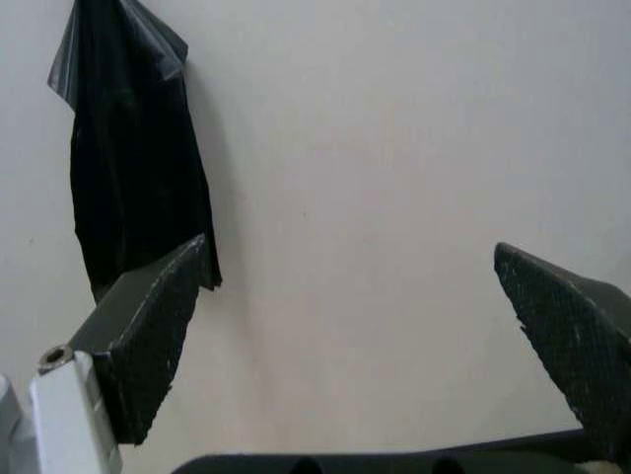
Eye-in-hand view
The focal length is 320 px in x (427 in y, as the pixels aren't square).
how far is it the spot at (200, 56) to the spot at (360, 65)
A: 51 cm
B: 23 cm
B
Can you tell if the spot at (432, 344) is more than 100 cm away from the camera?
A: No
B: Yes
A
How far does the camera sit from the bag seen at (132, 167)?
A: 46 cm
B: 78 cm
A
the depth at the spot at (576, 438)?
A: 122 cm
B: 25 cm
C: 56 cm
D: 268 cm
C
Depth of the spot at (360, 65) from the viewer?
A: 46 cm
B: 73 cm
A
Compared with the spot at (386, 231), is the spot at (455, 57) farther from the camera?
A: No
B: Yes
A
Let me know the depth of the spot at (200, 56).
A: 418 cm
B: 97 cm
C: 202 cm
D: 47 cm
D
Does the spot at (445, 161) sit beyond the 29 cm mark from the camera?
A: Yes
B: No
A
